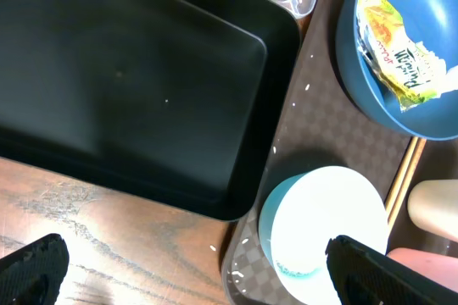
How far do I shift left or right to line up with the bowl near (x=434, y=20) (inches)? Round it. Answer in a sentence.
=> Compared with the fingertips, the bowl near (x=434, y=20) sits off to the side by 11 inches to the right.
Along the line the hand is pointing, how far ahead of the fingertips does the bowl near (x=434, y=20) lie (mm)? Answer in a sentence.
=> The approach depth from the fingertips to the bowl near (x=434, y=20) is about 283 millimetres.
